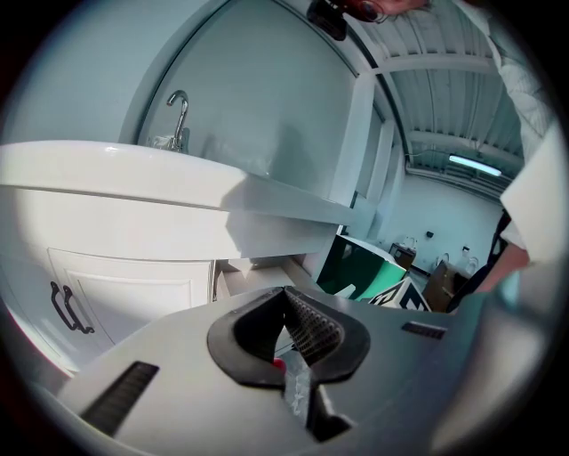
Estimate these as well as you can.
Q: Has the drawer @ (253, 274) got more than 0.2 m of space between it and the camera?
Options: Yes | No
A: Yes
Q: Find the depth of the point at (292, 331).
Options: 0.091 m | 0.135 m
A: 0.091 m
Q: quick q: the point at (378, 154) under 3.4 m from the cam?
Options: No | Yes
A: Yes
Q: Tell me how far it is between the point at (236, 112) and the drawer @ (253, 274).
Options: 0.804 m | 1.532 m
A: 0.804 m
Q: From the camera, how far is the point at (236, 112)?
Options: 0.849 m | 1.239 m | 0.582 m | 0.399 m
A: 0.582 m
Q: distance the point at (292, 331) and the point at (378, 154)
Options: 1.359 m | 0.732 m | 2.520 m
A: 2.520 m
